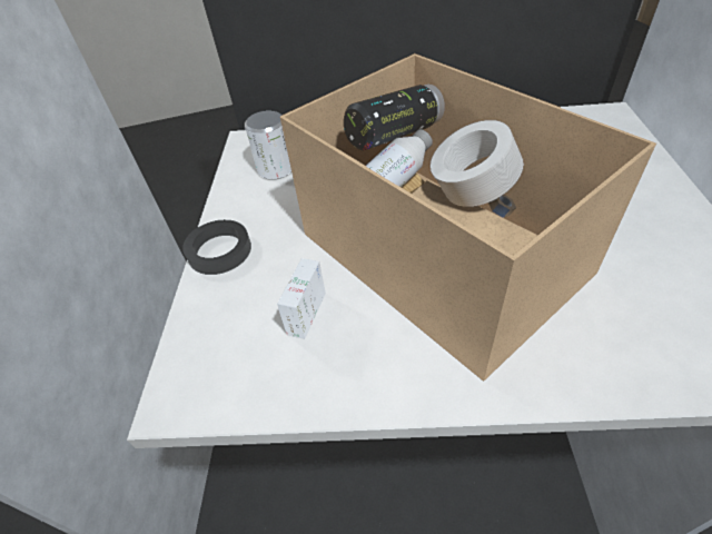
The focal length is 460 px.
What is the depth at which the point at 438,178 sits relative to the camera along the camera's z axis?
2.000 feet

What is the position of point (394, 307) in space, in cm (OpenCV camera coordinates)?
(5.5, 5.8, 66.3)

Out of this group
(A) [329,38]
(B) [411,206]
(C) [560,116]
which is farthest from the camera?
(A) [329,38]

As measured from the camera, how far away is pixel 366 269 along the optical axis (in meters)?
0.668

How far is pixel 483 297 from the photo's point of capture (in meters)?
0.482

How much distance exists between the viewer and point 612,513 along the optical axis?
45.98 inches

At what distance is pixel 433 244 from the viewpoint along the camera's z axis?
1.645 ft

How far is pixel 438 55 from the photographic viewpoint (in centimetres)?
102.8

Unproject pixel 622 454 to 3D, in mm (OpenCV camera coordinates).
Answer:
(637, 448, 1100)

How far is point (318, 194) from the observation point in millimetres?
659

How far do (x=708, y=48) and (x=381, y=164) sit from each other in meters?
0.590

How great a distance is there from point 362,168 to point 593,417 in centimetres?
39.5

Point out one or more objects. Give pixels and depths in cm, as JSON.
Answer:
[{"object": "jar", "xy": [393, 116], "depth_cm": 63.1}, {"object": "nut", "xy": [502, 206], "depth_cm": 65.0}, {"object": "can", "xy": [268, 145], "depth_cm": 84.2}]

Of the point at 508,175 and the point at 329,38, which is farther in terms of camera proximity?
the point at 329,38

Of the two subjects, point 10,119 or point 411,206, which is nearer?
point 411,206

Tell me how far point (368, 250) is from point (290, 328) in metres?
0.151

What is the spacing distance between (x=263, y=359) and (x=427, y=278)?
0.250 metres

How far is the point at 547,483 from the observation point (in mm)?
1343
